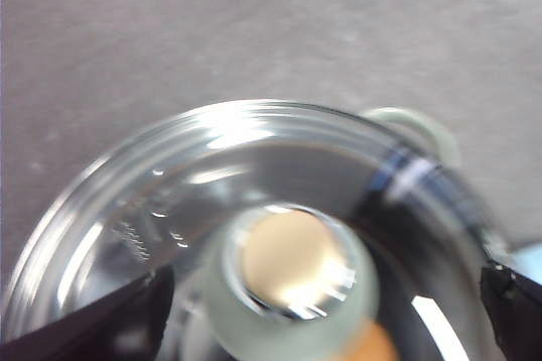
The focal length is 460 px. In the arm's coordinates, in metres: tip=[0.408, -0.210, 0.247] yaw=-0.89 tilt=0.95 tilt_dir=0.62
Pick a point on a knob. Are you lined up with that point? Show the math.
Knob: at (293, 281)
Where the gripper would land, going straight down: (316, 339)
Error right in the image ≈ -0.010 m
Error up in the image ≈ 0.015 m
Image right, in the arm's axes = (cos(yaw), sin(yaw)) = (cos(-0.89), sin(-0.89)) = (0.629, -0.777)
Image up, in the arm's axes = (-sin(yaw), cos(yaw)) = (0.777, 0.629)
Move = error right × image right + error up × image up = -0.010 × (0.629, -0.777) + 0.015 × (0.777, 0.629) = (0.005, 0.017) m
New position = tip + move = (0.408, -0.210) + (0.005, 0.017) = (0.413, -0.193) m
Length of the move = √(0.005² + 0.017²) = 0.018 m
Lined up (within 0.02 m)? 0.018 < 0.02, so yes
